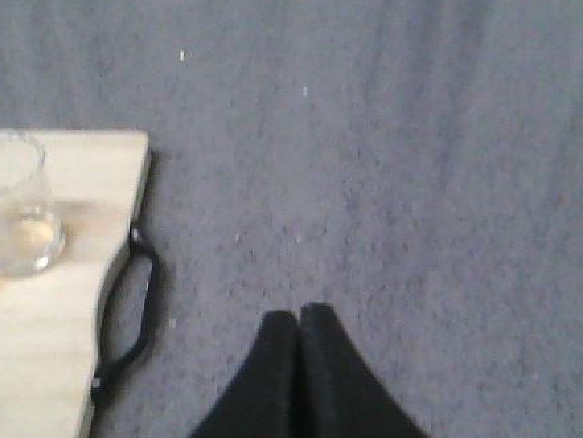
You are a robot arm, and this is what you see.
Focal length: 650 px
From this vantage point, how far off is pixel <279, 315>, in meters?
Estimated at 0.110 m.
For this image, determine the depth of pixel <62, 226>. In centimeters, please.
I'd say 38.2 cm.
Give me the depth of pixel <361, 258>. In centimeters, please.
39.1 cm.
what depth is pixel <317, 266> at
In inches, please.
15.2 in.
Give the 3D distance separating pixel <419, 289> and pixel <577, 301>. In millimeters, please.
Roughly 89 mm in a straight line.
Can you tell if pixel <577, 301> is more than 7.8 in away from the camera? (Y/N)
Y.
